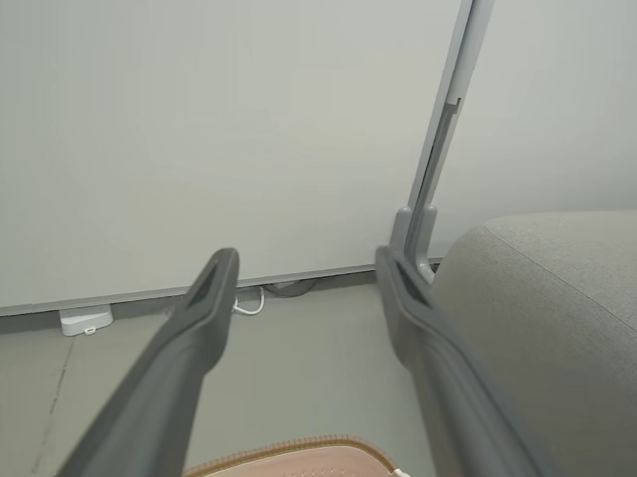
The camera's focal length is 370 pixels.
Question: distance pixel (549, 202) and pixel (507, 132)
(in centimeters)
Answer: approx 33.9 cm

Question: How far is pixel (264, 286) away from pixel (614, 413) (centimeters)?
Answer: That's roughly 70.4 cm.

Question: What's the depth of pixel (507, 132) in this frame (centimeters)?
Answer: Depth: 88.2 cm.

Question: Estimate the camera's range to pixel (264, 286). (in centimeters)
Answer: The depth is 91.8 cm.

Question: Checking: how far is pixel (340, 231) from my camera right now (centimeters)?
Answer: About 85.4 cm from the camera.

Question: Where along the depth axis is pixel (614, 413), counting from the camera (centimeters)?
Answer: 39.3 cm from the camera.

